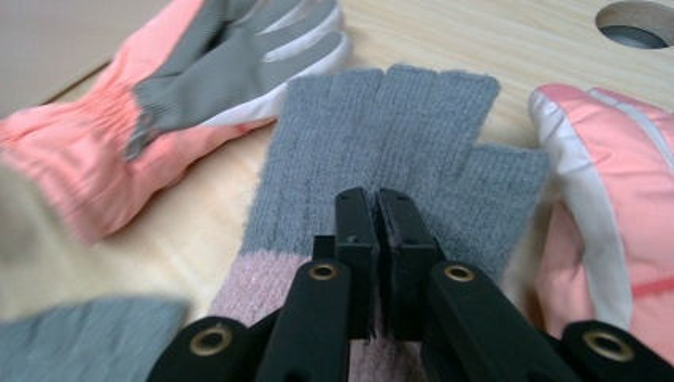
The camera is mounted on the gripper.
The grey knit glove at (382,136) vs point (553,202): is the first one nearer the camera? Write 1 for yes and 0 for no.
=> 1
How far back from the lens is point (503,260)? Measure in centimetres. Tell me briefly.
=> Somewhere near 10.1 cm.
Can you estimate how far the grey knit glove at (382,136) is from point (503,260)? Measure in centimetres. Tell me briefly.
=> Just about 6.2 cm.
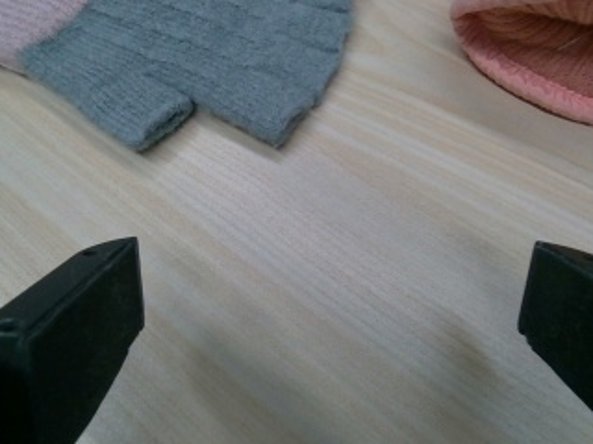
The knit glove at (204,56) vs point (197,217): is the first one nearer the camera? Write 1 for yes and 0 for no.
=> 0
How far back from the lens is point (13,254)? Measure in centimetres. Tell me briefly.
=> Somewhere near 12.3 cm.
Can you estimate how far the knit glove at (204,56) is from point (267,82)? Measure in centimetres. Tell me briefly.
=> Just about 2.7 cm.
